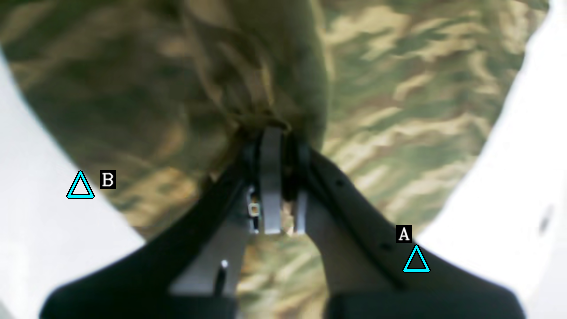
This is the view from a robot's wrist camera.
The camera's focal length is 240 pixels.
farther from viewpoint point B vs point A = Point B
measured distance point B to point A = 15.7 cm
